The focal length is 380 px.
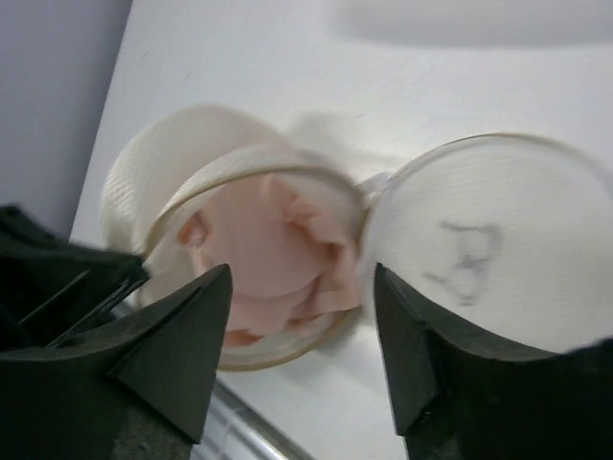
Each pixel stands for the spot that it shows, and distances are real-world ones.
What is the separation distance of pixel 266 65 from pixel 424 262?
0.27 metres

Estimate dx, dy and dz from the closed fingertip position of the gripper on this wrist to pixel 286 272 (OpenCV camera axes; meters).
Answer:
(-0.014, 0.013, 0.114)

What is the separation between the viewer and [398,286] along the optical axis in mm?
118

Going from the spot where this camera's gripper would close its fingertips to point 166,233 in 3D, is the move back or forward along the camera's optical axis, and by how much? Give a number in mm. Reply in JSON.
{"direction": "forward", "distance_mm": 74}

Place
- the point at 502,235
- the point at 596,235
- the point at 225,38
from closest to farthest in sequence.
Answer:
1. the point at 596,235
2. the point at 502,235
3. the point at 225,38

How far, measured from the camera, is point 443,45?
0.28 m

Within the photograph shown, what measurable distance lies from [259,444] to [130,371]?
31.4 centimetres

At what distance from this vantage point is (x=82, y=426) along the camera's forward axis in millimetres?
61

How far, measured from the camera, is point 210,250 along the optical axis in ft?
0.74

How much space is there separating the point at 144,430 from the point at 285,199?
0.628 ft

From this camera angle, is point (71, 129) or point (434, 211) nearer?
point (434, 211)

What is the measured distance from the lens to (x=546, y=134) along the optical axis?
0.24m

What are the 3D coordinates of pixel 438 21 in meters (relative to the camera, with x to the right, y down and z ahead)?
(0.097, -0.160, 0.290)

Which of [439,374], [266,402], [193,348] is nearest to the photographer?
[439,374]

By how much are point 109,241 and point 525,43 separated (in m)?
0.31

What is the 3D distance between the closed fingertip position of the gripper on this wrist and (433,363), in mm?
79

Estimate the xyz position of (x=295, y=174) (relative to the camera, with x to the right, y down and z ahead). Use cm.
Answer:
(-1.2, -3.4, 24.6)

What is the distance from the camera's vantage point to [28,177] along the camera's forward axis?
60.0 centimetres

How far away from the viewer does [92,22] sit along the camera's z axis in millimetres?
609

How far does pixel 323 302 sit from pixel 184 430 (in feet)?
0.60

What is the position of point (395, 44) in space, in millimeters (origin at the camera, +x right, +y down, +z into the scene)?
(67, -152, 311)

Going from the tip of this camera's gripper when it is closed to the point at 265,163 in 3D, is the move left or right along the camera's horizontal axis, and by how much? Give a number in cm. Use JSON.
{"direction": "left", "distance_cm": 2.3}

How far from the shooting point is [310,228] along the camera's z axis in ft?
0.88

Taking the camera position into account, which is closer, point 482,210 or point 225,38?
point 482,210

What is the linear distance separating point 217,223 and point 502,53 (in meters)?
0.23

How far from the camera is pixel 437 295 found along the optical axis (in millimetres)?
263

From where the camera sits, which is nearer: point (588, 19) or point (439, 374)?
point (439, 374)
